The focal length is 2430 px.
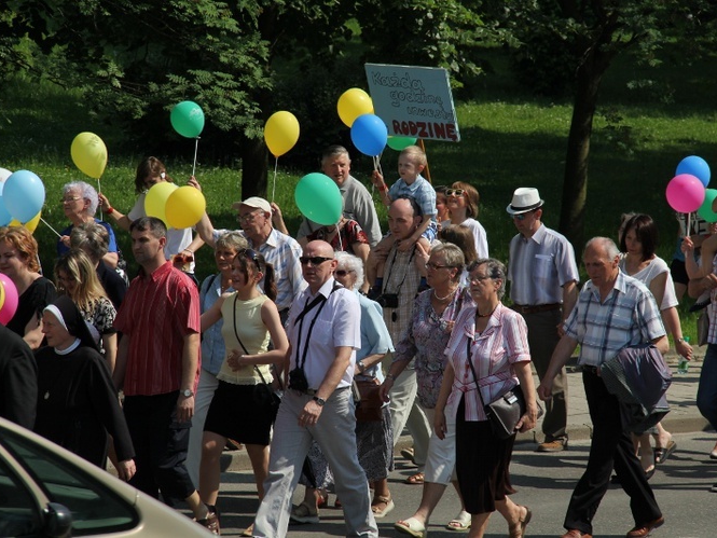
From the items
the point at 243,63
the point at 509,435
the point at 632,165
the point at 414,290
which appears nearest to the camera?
the point at 509,435

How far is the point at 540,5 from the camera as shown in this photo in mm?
38702

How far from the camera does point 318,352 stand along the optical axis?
14.5 meters

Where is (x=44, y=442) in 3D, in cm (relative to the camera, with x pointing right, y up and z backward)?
(-115, -63, -888)

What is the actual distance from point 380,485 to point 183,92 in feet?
38.8

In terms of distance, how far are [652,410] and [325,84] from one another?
37.5 m

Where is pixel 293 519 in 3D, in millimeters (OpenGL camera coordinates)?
(-438, -1692, -16456)

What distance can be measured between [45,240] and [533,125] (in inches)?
1363

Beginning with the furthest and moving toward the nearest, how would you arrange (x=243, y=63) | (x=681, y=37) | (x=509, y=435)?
(x=681, y=37) > (x=243, y=63) > (x=509, y=435)

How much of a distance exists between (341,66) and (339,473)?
38771 millimetres

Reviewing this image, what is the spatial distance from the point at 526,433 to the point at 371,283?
2617 mm

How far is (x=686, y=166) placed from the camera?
76.7 feet

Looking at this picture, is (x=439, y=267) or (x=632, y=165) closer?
(x=439, y=267)

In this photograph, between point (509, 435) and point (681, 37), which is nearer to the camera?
point (509, 435)

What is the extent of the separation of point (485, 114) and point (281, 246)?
55.6 metres

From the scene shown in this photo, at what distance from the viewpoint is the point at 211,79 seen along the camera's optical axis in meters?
27.8

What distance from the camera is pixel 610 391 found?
14.9 meters

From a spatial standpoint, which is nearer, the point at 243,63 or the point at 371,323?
the point at 371,323

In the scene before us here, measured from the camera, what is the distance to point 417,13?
112ft

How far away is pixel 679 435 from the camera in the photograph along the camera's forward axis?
865 inches

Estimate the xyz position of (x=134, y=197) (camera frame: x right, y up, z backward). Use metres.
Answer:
(-4.05, 1.29, -43.96)

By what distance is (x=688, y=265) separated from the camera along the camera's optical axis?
19.6 m

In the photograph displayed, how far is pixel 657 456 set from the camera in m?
19.6
